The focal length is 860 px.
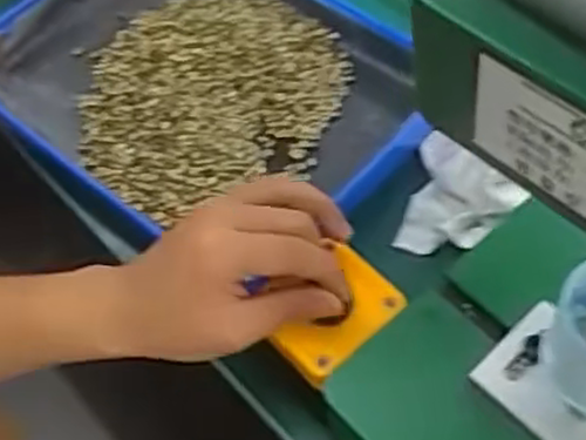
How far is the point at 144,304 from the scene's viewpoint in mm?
457

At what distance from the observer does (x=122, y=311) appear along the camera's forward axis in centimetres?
46.4

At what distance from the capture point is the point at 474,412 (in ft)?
1.416

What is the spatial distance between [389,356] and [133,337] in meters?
0.137

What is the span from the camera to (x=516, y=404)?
427 millimetres

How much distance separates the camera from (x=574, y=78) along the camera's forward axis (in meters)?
0.181

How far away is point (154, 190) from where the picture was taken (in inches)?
23.36

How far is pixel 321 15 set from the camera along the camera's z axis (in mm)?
669

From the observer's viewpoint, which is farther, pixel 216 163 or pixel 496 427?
pixel 216 163

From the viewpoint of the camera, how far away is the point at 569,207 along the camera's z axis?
20.7 cm

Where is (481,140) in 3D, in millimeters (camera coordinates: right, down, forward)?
(48, -20, 218)

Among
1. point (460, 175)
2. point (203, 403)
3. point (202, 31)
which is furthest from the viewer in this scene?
point (203, 403)

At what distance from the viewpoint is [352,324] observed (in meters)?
0.475

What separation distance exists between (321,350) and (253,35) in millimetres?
289

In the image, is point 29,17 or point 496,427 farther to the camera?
point 29,17

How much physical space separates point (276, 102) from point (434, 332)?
9.54 inches

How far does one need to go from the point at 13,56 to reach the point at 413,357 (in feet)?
1.372

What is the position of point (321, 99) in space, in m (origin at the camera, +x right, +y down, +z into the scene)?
(0.021, -0.088, 0.627)

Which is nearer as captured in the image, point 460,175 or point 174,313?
point 174,313

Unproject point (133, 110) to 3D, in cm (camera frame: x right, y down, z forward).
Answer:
(-11.6, -7.9, 63.3)

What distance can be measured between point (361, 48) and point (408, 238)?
0.538 ft

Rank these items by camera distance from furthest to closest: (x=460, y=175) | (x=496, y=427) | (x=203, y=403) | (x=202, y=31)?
(x=203, y=403) > (x=202, y=31) > (x=460, y=175) > (x=496, y=427)

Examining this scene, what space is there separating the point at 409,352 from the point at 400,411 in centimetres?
3.2
